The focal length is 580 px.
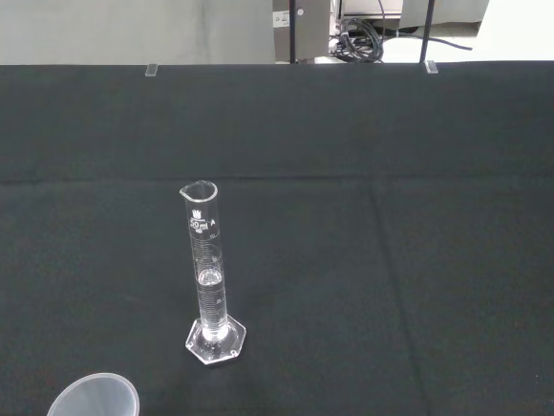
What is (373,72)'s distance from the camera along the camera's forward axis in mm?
1032

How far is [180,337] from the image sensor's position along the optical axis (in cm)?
60.2

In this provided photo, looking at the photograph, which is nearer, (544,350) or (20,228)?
(544,350)

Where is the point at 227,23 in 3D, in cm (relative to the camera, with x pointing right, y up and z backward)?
(-12.9, 48.5, -153.6)

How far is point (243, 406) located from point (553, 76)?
812 mm

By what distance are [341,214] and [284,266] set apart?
11.7 centimetres

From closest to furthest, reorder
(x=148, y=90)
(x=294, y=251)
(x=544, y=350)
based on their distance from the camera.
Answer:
(x=544, y=350), (x=294, y=251), (x=148, y=90)

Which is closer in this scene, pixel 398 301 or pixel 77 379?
pixel 77 379

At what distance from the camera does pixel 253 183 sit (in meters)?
0.79

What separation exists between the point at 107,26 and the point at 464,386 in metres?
1.17

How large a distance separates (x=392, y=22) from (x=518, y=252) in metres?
1.88

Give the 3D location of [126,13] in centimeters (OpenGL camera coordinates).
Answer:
(-35.5, 45.9, -138.7)

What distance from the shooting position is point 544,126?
902 millimetres

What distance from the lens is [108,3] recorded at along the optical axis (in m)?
1.35

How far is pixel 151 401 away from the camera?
1.797ft

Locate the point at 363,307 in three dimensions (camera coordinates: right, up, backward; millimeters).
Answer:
(93, -108, -632)

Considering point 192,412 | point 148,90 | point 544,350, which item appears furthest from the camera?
point 148,90

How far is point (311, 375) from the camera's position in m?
0.57

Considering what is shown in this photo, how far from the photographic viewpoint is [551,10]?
5.212 feet

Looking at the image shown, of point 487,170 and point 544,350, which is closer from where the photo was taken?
point 544,350

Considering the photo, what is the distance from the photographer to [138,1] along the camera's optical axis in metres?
1.39

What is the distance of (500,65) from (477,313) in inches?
23.53

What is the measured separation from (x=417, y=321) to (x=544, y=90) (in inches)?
22.53
